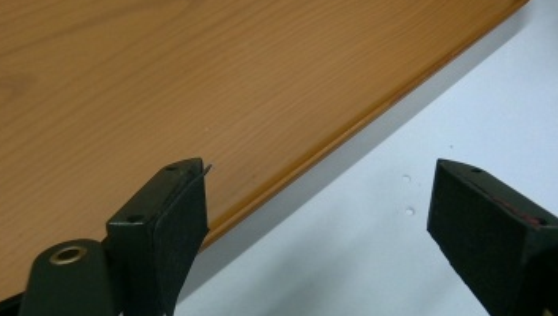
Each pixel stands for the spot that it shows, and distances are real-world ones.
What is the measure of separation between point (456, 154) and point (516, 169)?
29mm

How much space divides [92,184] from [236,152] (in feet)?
0.205

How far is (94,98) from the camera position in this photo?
166 mm

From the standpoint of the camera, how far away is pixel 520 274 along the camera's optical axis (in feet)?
0.218

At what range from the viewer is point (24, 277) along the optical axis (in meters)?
0.131

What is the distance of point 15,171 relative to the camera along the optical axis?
0.149 metres

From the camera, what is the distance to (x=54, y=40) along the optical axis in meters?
0.180

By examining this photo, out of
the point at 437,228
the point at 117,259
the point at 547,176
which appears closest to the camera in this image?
the point at 117,259

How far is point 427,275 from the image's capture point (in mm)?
137

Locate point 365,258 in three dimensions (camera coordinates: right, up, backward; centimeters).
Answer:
(3.6, -4.1, -13.9)

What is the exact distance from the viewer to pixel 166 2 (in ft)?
0.635

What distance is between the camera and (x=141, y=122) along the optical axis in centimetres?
16.1

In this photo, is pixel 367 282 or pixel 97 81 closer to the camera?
pixel 367 282

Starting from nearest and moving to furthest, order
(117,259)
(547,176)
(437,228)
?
(117,259), (437,228), (547,176)

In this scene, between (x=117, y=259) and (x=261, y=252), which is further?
(x=261, y=252)

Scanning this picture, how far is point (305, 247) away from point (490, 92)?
12.9 cm

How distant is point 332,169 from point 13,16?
0.186 metres

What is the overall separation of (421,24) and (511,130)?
0.076 m

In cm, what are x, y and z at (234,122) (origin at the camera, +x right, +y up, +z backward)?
(-2.1, 1.7, -16.3)

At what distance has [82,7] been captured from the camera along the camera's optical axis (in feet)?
0.623

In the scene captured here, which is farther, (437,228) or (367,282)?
(367,282)

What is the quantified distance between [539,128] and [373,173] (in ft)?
0.303

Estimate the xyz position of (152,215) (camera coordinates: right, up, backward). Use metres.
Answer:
(-0.025, -0.012, -0.070)
